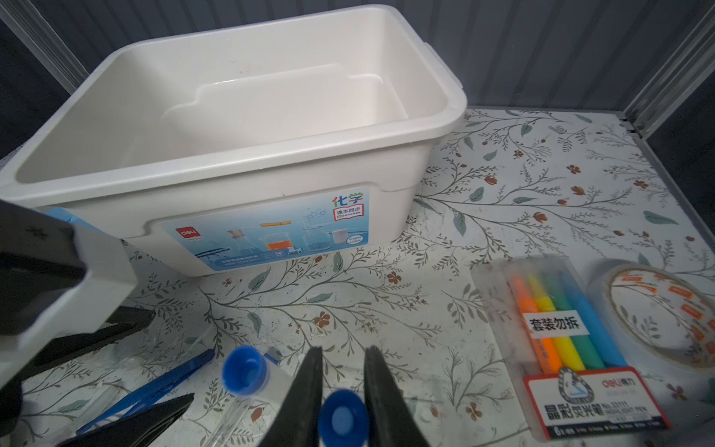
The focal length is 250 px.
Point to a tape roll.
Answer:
(657, 313)

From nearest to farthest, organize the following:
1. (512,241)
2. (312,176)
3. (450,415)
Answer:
(312,176) < (450,415) < (512,241)

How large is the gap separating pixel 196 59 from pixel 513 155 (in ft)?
1.493

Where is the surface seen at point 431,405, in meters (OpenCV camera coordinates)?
(0.076, 0.152, 0.217)

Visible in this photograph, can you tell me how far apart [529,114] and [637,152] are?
5.80 inches

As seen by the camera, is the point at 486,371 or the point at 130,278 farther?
the point at 486,371

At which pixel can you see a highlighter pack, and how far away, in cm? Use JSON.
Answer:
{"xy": [569, 329], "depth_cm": 22.5}

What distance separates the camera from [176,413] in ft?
0.522

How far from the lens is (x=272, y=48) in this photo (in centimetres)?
31.5

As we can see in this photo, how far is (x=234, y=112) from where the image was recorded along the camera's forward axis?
0.354 metres

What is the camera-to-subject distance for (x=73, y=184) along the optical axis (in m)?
0.158

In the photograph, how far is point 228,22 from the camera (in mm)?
473

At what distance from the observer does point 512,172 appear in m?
0.361

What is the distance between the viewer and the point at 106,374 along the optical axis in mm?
253

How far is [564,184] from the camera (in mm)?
340

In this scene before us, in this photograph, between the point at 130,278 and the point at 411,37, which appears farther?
the point at 411,37

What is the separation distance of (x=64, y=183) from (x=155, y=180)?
0.191 feet

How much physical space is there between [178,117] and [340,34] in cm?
23.9

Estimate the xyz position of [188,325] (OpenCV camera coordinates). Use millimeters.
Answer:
(-170, 110, 275)
